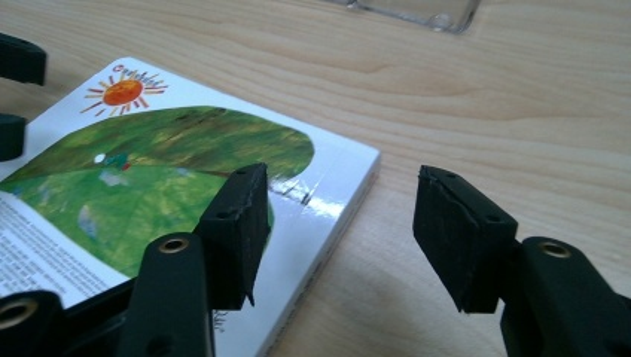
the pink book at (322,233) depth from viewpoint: can't see any pink book
the surface at (441,110) or the book at (148,171) nearer camera: the book at (148,171)
depth to the surface at (165,241): 69 millimeters
the surface at (146,296) camera distance: 55 millimeters
